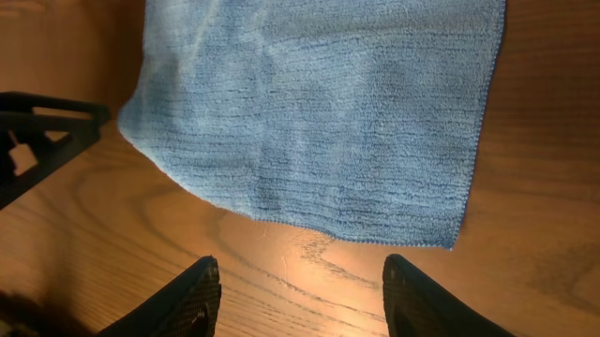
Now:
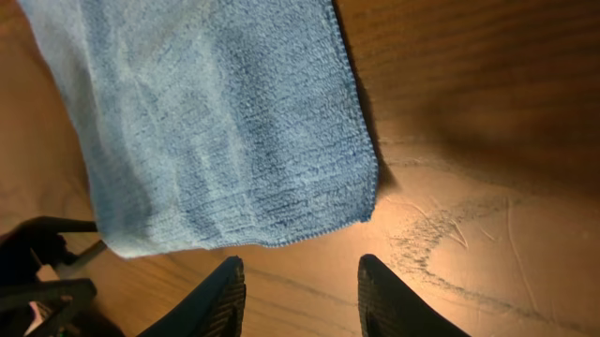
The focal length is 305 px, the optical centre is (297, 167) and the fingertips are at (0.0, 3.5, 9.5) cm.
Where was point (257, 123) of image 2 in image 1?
[380, 140]
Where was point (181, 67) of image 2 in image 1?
[323, 63]
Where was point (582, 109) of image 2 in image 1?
out of view
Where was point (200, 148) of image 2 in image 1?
[301, 132]
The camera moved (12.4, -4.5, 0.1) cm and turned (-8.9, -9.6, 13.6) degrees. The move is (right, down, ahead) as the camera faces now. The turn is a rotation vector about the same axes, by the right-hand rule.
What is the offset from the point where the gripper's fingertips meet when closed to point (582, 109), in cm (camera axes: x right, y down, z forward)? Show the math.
In image 1: out of view, so can't triangulate
Depth ≈ 9.2 cm
Right of the camera = (x - centre x) · depth / focal length = (582 - 297) · 9.2 / 305 = 8.6 cm
Down from the camera = (y - centre y) · depth / focal length = (109 - 167) · 9.2 / 305 = -1.7 cm
From the fingertips = (right, down, depth) - fingertips = (8.6, -1.7, 9.2) - (0.0, 3.5, 9.5) = (8.6, -5.2, -0.3) cm
Between the fingers? no
